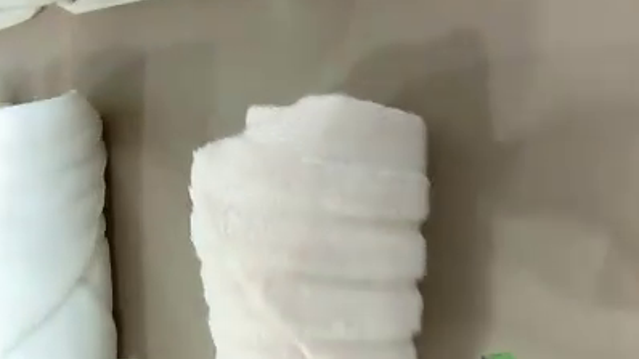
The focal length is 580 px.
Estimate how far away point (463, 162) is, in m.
0.201
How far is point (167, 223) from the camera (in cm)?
31.0
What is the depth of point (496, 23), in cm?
18.5
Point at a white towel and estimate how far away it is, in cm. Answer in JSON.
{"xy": [309, 201], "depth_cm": 16.6}
